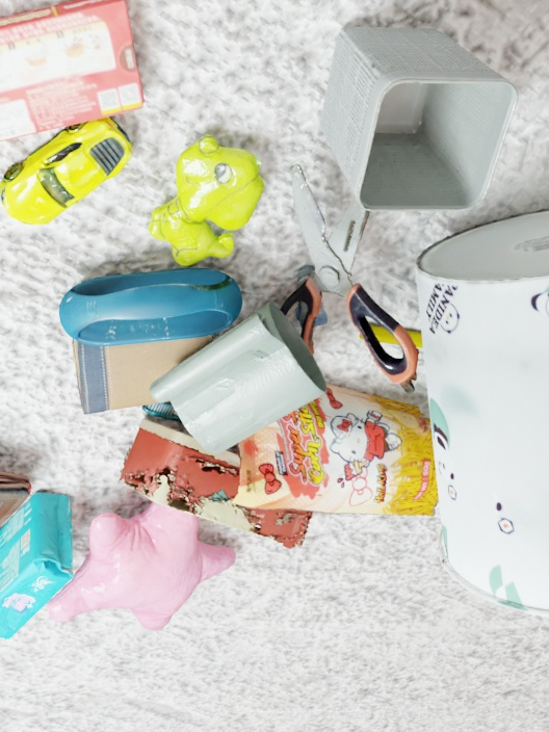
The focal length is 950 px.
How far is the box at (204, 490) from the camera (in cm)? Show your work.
Edges: (130, 447), (309, 522)
Real span ≈ 17.3 cm
Apparent span = sqrt((309 - 130)^2 + (522 - 447)^2) = 194 px
Depth = focal length * real span / apparent span = 950 * 17.3 / 194 = 84.7 cm
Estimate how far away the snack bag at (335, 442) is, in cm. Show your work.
Edges: (238, 446), (433, 458)
Real span ≈ 17.2 cm
Apparent span = sqrt((433 - 238)^2 + (458 - 446)^2) = 195 px
Depth = focal length * real span / apparent span = 950 * 17.2 / 195 = 83.8 cm
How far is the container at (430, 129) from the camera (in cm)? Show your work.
Edges: (321, 113), (511, 113)
Real span ≈ 12.8 cm
Apparent span = 511 - 321 = 190 px
Depth = focal length * real span / apparent span = 950 * 12.8 / 190 = 64.0 cm
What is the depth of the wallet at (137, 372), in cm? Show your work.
Edges: (72, 344), (211, 339)
Real span ≈ 11.7 cm
Apparent span = sqrt((211 - 72)^2 + (344 - 339)^2) = 139 px
Depth = focal length * real span / apparent span = 950 * 11.7 / 139 = 80.0 cm
